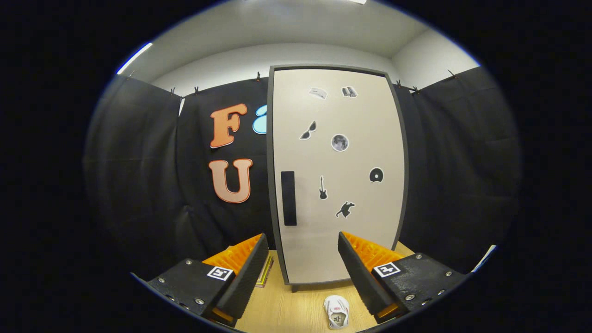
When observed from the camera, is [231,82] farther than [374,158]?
Yes

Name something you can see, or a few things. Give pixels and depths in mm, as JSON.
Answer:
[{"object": "dark vertical handle", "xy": [288, 198], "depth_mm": 338}, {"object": "shoe cabinet", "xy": [337, 175], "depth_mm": 342}, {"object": "door", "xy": [360, 222], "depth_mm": 351}]

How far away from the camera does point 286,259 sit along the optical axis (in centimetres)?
36.3

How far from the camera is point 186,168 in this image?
83.1cm

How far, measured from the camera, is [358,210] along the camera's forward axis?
1.143ft

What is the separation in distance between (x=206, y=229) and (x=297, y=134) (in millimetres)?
1029

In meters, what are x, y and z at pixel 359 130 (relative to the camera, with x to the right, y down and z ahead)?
(0.143, -0.118, 0.334)

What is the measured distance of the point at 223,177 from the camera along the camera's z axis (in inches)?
34.21

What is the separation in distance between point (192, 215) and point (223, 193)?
1.127 feet

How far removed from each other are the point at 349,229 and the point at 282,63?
1.285 m

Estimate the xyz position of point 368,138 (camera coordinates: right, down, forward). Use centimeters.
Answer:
(16.7, -9.7, 33.5)

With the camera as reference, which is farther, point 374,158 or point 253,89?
point 253,89

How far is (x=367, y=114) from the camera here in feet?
1.087

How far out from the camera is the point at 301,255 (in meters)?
0.361

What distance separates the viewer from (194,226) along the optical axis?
0.841 metres

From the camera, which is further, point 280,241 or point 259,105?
point 259,105

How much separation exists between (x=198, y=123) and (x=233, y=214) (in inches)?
29.75

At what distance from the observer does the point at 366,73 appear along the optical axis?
1.056 ft
